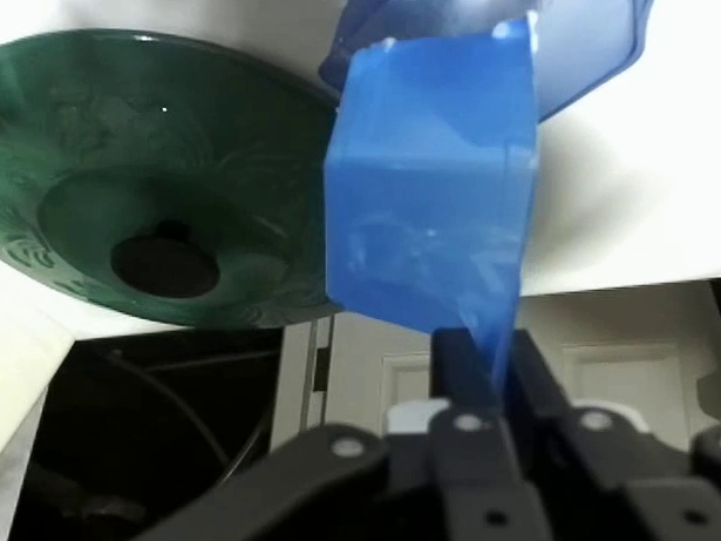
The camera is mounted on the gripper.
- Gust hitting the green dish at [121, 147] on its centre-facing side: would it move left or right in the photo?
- left
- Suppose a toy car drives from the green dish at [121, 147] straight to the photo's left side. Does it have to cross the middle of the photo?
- no
